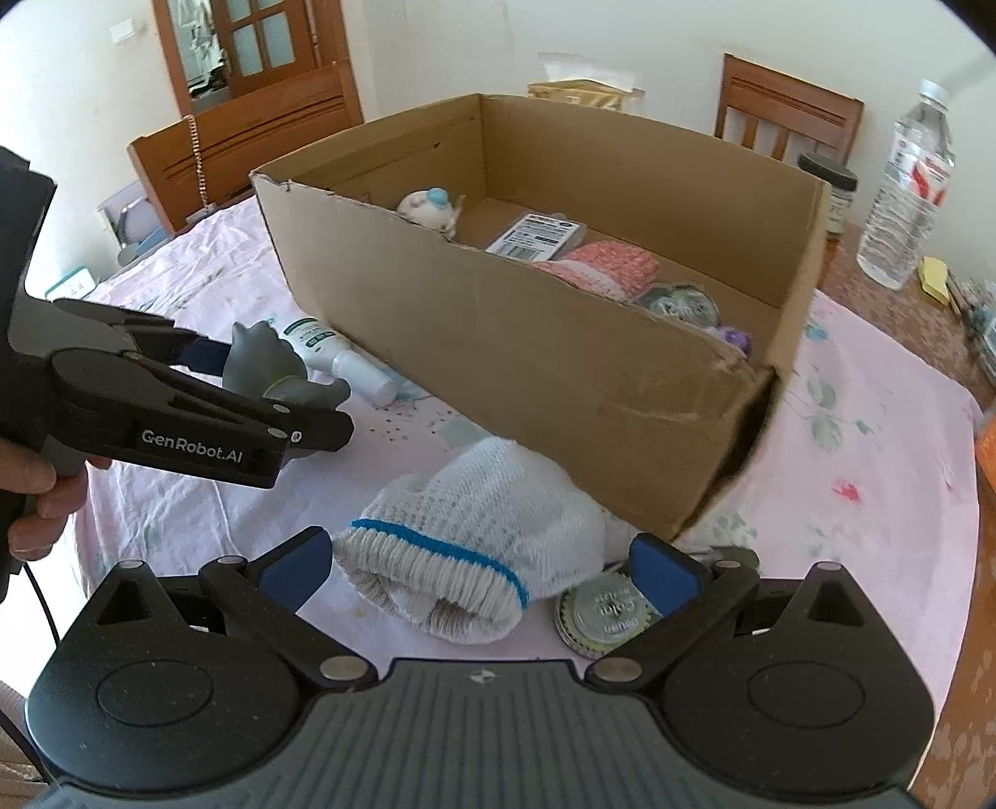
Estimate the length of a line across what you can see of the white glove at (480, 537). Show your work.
Physical size ≈ 8.2 cm
Opposite edges: (379, 608), (568, 476)
Size in the image = √((568 - 379)² + (608 - 476)²) = 231 px
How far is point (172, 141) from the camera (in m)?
0.468
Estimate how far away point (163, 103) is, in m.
1.092
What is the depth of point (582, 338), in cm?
13.3
